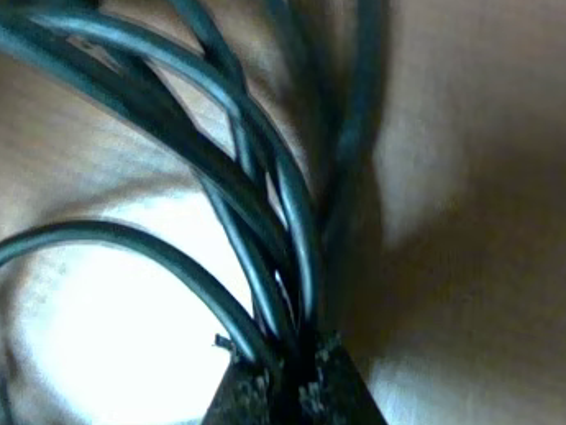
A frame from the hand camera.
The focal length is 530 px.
1. Compute the norm of the vector from the spot at pixel (x=281, y=263) to the spot at pixel (x=294, y=13). Answer in inches.
1.8
2. Give me the range from the camera to the spot at pixel (x=489, y=351). Answer in inches.
3.9
3. Give me the range from the camera to the spot at pixel (x=17, y=269). Answer in inches.
4.8
4. What depth would a depth sensor at the camera report for the spot at pixel (x=281, y=263), in inches?
3.8
5. The spot at pixel (x=488, y=176) — depth, in inches?
3.7
